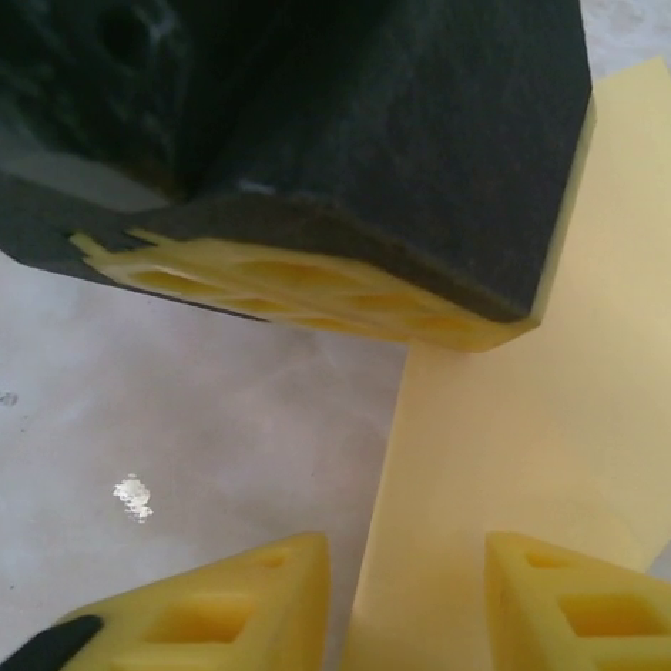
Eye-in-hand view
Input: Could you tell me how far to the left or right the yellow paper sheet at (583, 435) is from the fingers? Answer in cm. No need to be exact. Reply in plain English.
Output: Centering the tool tip on the yellow paper sheet at (583, 435) calls for a sideways translation of 4 centimeters to the right.
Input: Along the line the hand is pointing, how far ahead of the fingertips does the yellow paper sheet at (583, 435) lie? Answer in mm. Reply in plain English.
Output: The approach depth from the fingertips to the yellow paper sheet at (583, 435) is about 47 millimeters.
